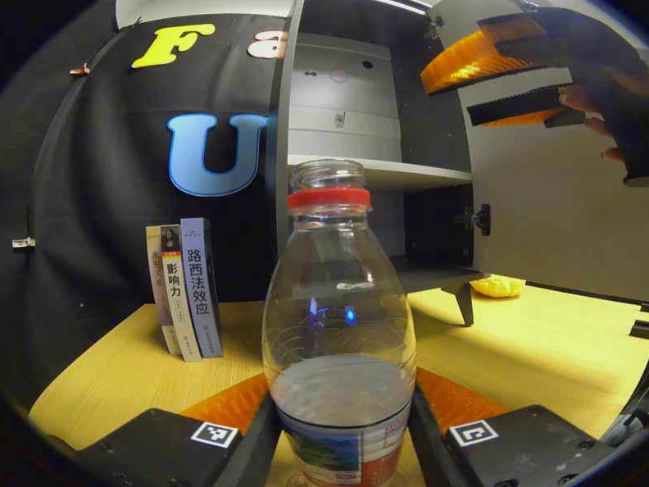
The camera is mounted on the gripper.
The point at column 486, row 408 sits 7 cm from the camera.
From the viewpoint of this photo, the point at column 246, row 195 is 74 cm away.
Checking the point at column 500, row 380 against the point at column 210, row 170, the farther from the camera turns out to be the point at column 210, row 170.
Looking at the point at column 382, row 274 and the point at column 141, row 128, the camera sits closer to the point at column 382, row 274.
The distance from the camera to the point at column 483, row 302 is 62 cm.
